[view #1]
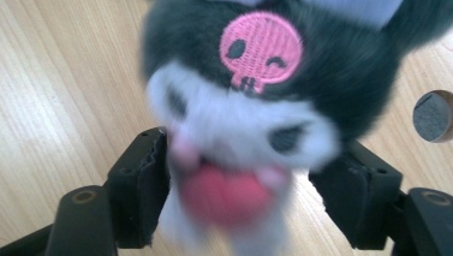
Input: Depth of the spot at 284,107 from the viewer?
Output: It's about 0.074 metres away.
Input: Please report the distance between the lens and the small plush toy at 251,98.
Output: Close to 0.074 metres.
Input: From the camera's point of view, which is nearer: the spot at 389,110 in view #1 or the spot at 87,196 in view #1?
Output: The spot at 87,196 in view #1, it seems.
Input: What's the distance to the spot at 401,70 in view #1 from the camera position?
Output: Close to 0.246 metres.
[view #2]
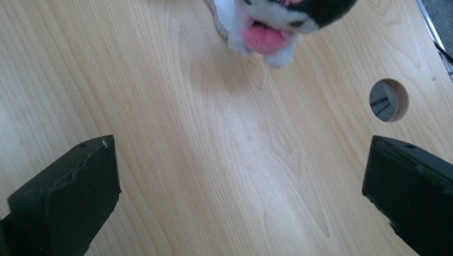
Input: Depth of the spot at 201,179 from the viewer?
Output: Somewhere near 0.255 metres.
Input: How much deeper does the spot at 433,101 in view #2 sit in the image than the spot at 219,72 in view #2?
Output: Looks like 0.044 metres.
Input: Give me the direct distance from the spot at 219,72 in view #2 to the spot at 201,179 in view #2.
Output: ~0.108 metres
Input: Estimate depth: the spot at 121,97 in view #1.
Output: Depth: 0.232 metres.
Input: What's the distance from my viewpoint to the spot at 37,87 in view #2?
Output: 0.234 metres.
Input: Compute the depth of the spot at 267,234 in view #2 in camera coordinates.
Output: 0.264 metres from the camera.
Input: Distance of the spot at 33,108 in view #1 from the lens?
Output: Depth: 0.228 metres.
